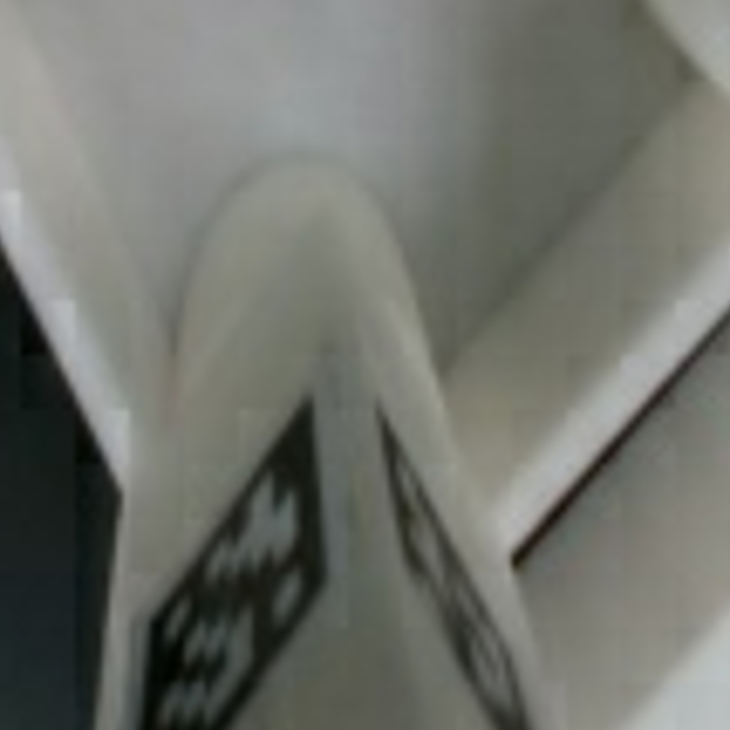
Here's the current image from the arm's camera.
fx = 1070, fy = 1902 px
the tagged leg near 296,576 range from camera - 85 millimeters
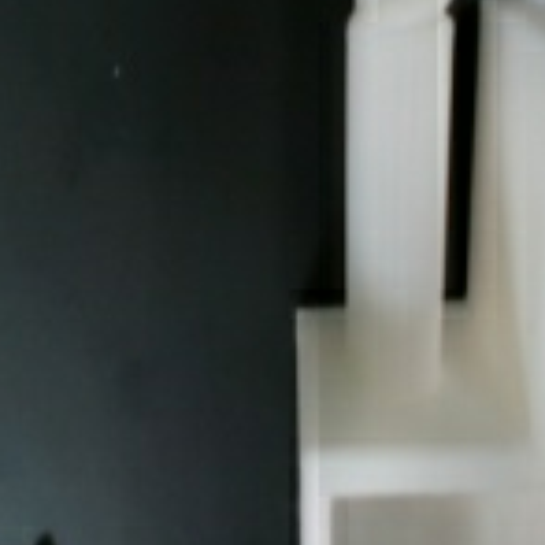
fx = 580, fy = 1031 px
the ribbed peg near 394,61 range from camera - 81 millimeters
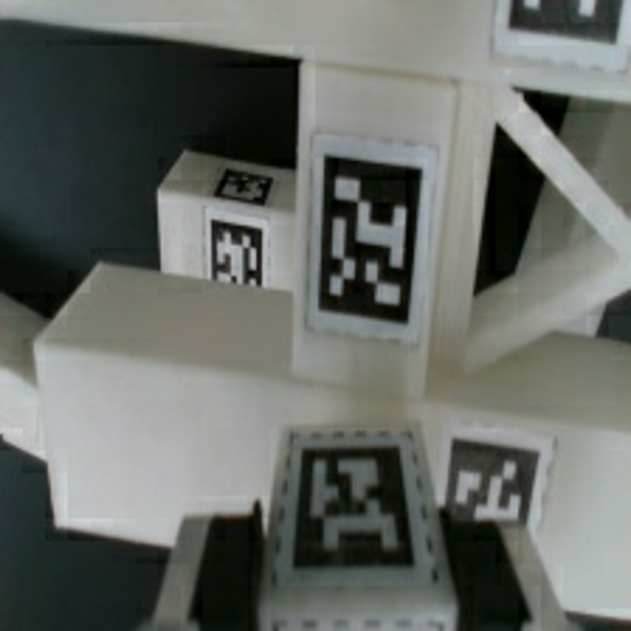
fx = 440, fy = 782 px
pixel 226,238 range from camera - 162 millimeters
